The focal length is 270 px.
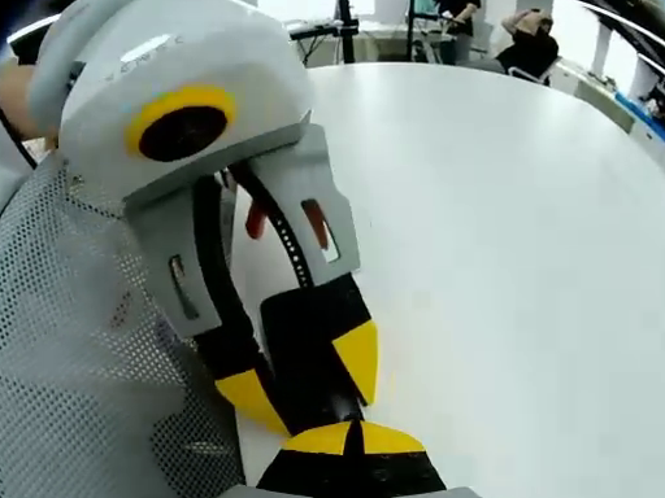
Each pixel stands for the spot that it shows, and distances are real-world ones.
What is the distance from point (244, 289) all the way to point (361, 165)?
6.56 inches

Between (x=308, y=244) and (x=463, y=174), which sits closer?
(x=308, y=244)

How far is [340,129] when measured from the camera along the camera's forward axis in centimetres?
32.8

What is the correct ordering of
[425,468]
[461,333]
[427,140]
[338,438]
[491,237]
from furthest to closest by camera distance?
[427,140], [491,237], [461,333], [338,438], [425,468]

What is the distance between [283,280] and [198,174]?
4.44 inches

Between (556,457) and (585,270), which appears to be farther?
(585,270)

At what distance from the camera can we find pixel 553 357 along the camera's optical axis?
12.8 centimetres

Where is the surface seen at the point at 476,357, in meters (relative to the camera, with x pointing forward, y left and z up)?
(0.140, -0.087, -0.064)

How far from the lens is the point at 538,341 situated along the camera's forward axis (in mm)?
138

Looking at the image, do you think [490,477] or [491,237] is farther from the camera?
[491,237]

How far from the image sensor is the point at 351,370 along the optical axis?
0.115 m

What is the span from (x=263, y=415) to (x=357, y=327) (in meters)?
0.064

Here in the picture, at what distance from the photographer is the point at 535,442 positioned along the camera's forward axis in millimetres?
97

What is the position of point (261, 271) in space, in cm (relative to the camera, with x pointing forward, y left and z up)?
(19.8, 5.3, -1.6)

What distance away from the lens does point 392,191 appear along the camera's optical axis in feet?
0.784

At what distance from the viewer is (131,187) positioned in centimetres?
7.0

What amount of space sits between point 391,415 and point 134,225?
15.8 centimetres

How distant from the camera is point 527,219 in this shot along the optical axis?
0.677ft

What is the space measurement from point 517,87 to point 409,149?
1.856 ft

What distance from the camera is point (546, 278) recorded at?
6.56 inches

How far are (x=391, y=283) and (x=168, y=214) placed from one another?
140mm

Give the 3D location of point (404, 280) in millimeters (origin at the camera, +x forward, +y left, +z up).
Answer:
(180, -49, -21)

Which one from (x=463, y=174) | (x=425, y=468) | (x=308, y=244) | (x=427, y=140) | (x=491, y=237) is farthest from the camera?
(x=427, y=140)
